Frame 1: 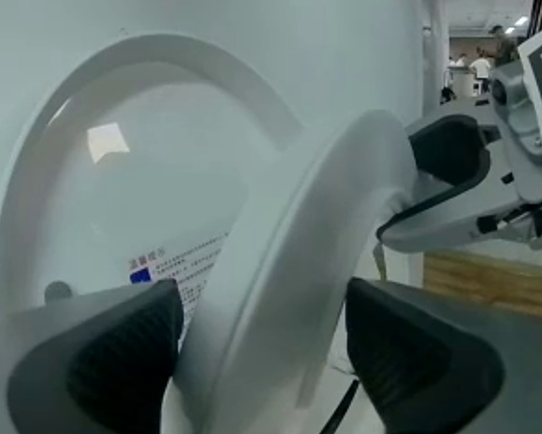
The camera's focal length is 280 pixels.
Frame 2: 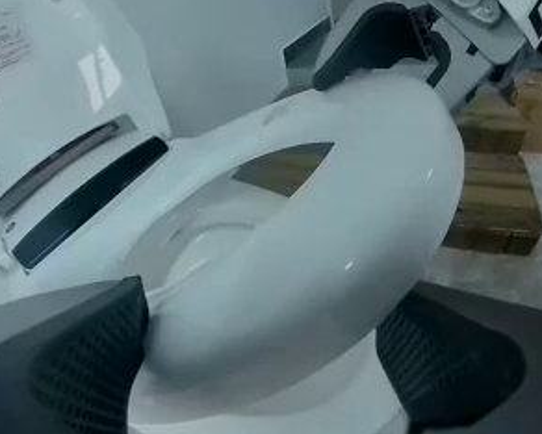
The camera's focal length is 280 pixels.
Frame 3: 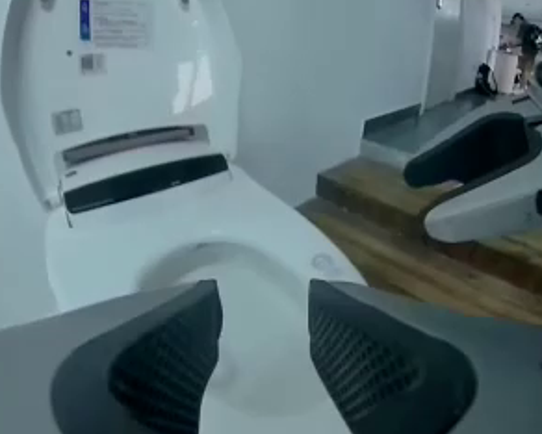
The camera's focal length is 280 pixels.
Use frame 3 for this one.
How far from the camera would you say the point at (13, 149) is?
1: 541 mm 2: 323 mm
2
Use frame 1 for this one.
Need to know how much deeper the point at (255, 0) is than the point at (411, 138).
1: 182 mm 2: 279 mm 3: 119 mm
3
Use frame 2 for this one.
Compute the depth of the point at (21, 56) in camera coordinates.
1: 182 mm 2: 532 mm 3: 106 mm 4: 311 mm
4
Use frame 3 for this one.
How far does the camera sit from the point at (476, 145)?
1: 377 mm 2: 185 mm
2
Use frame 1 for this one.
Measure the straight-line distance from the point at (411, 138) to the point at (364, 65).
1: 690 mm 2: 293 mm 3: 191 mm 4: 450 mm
1
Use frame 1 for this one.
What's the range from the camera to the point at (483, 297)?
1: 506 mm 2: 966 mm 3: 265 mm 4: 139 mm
2
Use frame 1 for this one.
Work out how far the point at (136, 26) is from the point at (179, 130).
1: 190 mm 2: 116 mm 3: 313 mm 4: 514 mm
2
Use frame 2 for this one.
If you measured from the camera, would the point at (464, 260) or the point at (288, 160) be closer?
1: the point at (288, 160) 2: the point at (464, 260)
2
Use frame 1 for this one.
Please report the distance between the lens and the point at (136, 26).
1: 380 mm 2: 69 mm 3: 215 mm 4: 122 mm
3
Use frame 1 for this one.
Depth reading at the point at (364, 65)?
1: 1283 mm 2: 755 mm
2
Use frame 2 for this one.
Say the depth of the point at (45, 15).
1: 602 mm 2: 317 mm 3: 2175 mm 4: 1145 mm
2
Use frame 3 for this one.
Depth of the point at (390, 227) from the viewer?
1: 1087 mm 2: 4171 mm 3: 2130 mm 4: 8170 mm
1
